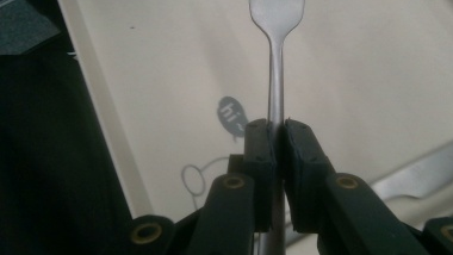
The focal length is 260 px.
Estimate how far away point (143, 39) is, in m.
0.201
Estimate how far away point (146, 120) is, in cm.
18.7
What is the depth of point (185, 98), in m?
0.188
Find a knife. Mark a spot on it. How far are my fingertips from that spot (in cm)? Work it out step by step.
Where the fingertips would meet: at (272, 142), depth ≈ 11.2 cm
Knife: at (429, 163), depth ≈ 15.9 cm
Forward = object depth - fingertip depth = 15.9 - 11.2 = 4.7 cm
Right of the fingertips ≈ 10.2 cm
Down from the fingertips ≈ 1.7 cm
Distance = sqrt(forward^2 + right^2 + down^2) = sqrt(4.7^2 + 10.2^2 + 1.7^2) = 11.4 cm
